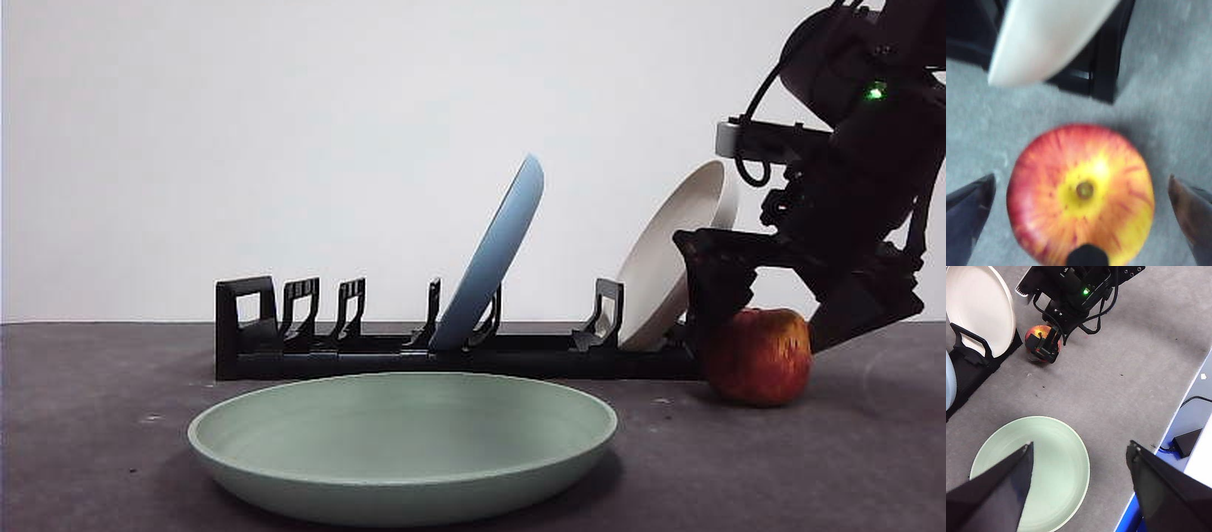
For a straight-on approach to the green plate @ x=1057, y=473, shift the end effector 4.0 centimetres to the left and 20.1 centimetres down.
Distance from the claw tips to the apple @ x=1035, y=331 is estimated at 44.3 centimetres.
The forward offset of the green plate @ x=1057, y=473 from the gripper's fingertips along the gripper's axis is 24.7 centimetres.
